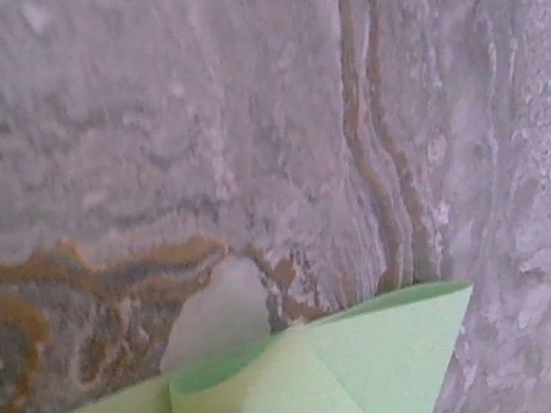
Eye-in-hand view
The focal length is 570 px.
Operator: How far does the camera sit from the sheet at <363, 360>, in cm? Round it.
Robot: 11 centimeters from the camera.
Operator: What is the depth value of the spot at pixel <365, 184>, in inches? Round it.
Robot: Looks like 4 inches.
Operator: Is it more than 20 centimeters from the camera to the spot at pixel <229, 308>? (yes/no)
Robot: No.
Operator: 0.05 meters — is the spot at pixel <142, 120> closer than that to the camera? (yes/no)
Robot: No.
